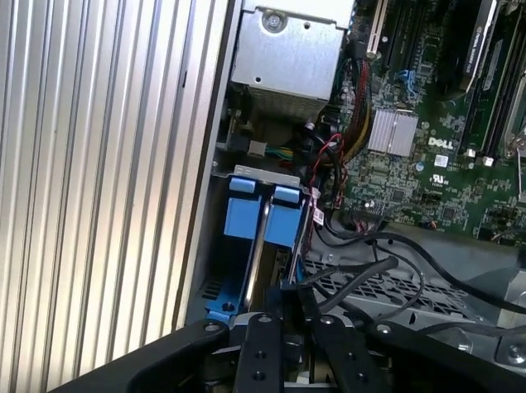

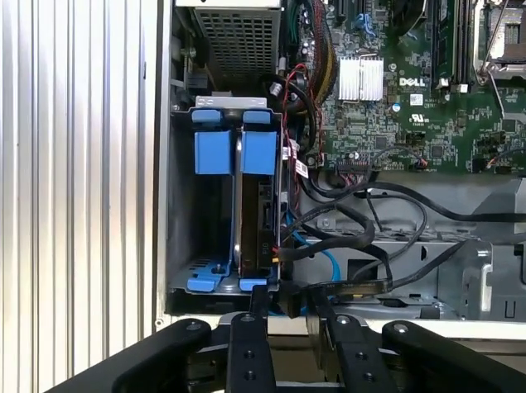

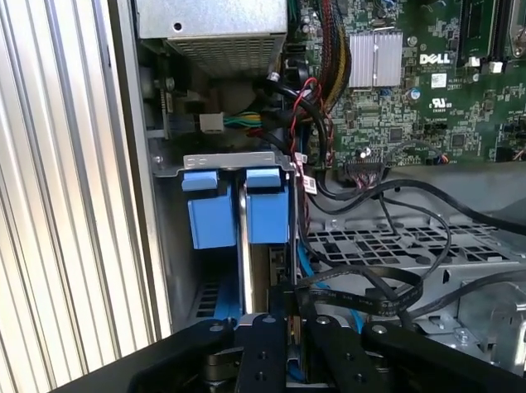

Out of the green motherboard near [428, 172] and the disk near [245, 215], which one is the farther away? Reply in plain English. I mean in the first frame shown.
Looks like the green motherboard.
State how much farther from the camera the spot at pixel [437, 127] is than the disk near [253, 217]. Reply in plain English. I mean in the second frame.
Roughly 13.0 centimeters farther from the camera.
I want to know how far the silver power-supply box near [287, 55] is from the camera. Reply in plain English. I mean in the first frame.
Maybe 20.3 centimeters.
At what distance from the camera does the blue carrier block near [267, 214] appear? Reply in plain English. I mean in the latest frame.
Close to 16.8 centimeters.
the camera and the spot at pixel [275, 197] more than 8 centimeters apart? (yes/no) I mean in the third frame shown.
yes
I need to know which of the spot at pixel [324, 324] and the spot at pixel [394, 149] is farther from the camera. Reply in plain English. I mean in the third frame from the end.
Looks like the spot at pixel [394, 149].
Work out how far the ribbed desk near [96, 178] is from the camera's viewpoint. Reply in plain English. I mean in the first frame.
Its depth is about 37.7 centimeters.
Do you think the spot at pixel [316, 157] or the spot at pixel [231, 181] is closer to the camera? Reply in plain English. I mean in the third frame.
Closer: the spot at pixel [231, 181]
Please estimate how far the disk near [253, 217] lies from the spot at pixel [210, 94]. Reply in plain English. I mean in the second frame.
Best guess: 9.8 centimeters.
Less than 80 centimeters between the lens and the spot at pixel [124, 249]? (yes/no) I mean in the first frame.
yes
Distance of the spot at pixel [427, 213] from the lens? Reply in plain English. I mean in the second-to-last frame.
Approximately 35.1 centimeters.
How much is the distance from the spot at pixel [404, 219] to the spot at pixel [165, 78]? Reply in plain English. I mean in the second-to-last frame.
Roughly 28.2 centimeters.
